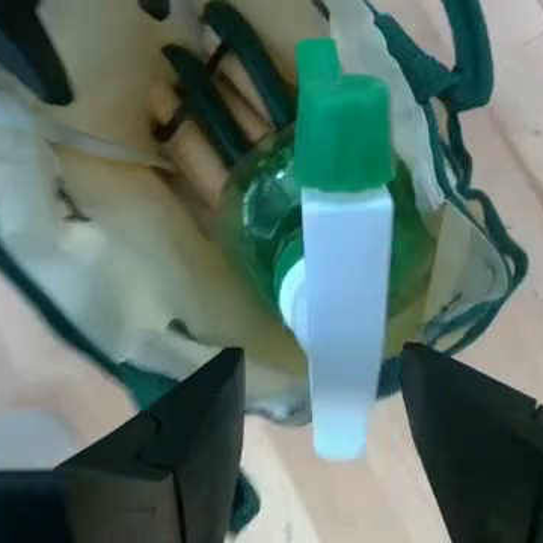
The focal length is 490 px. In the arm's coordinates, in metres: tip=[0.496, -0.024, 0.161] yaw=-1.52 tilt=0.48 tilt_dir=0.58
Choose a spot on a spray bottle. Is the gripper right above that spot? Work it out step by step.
Spray bottle: at (338, 227)
Where the gripper would land: (369, 329)
Error right in the picture ≈ 0.007 m (measured parallel to the ground, though from here the point appears left of the landing spot)
Error up in the picture ≈ 0.027 m
Picture right, in the arm's axes = (cos(yaw), sin(yaw)) = (cos(-1.52), sin(-1.52)) = (0.051, -0.999)
Picture up, in the arm's axes = (-sin(yaw), cos(yaw)) = (0.999, 0.051)
Move = error right × picture right + error up × picture up = 0.007 × (0.051, -0.999) + 0.027 × (0.999, 0.051) = (0.027, -0.006) m
Goal = tip + move = (0.496, -0.024) + (0.027, -0.006) = (0.523, -0.030) m
Length of the move = √(0.027² + (-0.006)²) = 0.028 m
Lined up (within 0.02 m)? 0.028 ≥ 0.02, so no
